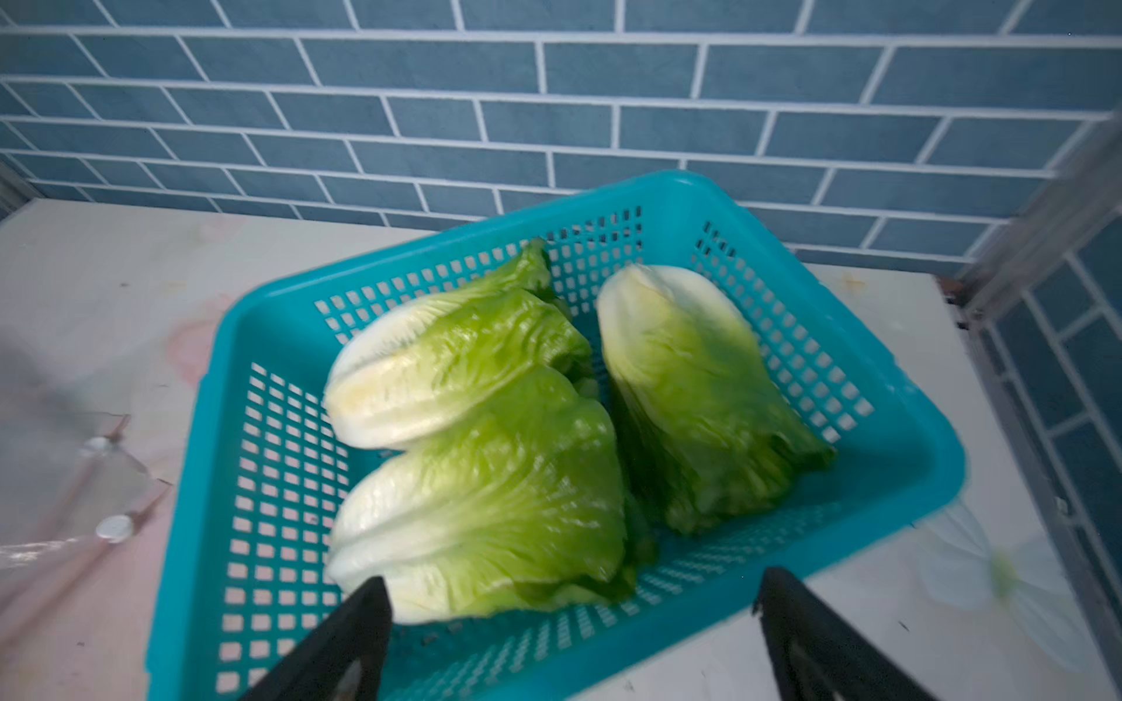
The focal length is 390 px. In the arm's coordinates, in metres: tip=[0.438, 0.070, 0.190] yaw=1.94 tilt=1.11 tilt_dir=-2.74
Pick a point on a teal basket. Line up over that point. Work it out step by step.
Teal basket: pixel (270, 473)
Going straight down, the gripper lands at: (581, 626)
Offset right in the image ≈ -0.179 m
Offset up in the image ≈ 0.072 m
Image right, in the arm's axes = (cos(yaw), sin(yaw)) = (cos(1.94), sin(1.94)) = (-0.361, 0.933)
Image up, in the arm's axes = (-sin(yaw), cos(yaw)) = (-0.933, -0.361)
Move = offset right × image right + offset up × image up = -0.179 × (-0.361, 0.933) + 0.072 × (-0.933, -0.361) = (-0.003, -0.193) m
Goal = tip + move = (0.438, 0.070) + (-0.003, -0.193) = (0.435, -0.123) m
Distance to move = √((-0.003)² + (-0.193)²) = 0.193 m
Lined up already (within 0.02 m)? 0.193 ≥ 0.02, so no
